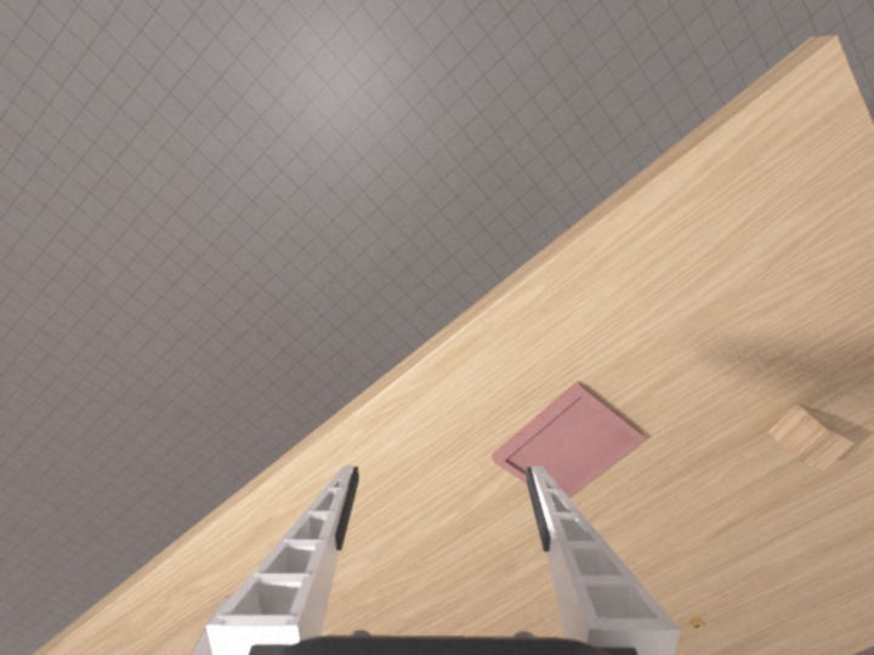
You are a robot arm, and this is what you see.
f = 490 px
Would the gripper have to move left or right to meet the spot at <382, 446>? left
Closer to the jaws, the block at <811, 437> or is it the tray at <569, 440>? tray
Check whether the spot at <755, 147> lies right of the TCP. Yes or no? Yes
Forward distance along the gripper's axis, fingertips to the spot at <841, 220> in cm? 25.0
